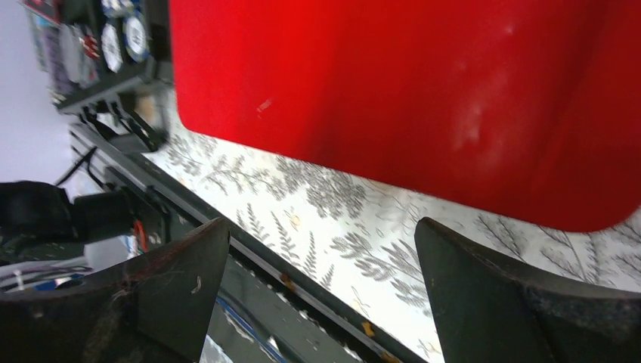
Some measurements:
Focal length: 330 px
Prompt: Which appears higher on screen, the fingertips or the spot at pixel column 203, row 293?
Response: the fingertips

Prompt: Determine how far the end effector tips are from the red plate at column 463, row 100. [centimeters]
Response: 8.7

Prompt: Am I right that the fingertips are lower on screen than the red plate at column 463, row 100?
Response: yes

